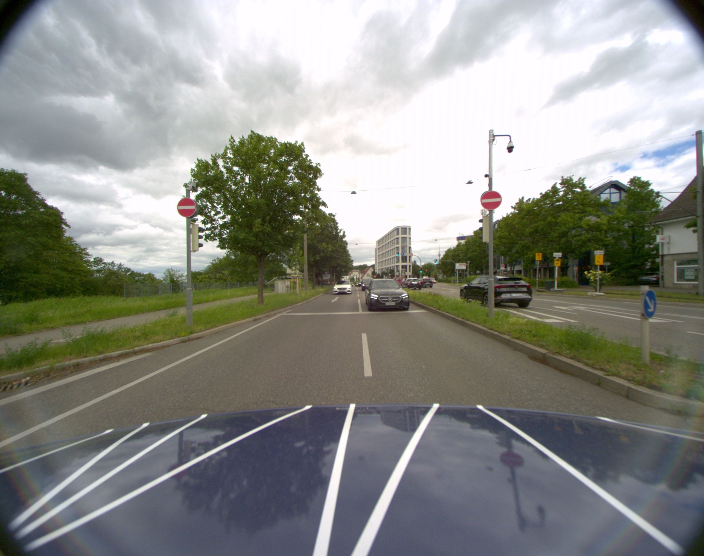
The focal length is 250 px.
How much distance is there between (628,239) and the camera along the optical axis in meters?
29.2

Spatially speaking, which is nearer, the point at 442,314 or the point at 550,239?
the point at 442,314

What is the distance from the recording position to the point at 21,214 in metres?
21.1

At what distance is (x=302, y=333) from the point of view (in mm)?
7662

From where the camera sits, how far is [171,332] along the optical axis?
6.90 meters

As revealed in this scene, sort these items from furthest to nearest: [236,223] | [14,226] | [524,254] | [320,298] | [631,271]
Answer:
[524,254] → [631,271] → [14,226] → [320,298] → [236,223]

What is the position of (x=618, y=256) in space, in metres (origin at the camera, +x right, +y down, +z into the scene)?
(32.70, -2.97, 30.54)

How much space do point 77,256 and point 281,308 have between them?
45328 mm

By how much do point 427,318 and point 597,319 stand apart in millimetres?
5926

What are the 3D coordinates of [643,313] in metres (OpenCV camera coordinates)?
(4.09, 0.47, 3.49)

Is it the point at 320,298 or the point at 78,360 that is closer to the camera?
the point at 78,360

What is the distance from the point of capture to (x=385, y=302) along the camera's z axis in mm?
11887

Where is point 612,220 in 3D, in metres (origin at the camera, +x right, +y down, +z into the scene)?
(28.80, -6.76, 27.52)

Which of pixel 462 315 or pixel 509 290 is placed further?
pixel 509 290

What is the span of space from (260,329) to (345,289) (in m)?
16.0

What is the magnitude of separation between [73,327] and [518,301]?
16155 millimetres

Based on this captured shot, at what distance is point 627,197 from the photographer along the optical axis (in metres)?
31.3

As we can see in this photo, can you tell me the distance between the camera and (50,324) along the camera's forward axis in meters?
8.88

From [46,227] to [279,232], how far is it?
86.4 feet

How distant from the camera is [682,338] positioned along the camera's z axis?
19.7 feet

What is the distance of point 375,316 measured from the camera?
422 inches

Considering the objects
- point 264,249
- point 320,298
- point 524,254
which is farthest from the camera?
point 524,254

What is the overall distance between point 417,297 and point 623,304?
35.2 feet
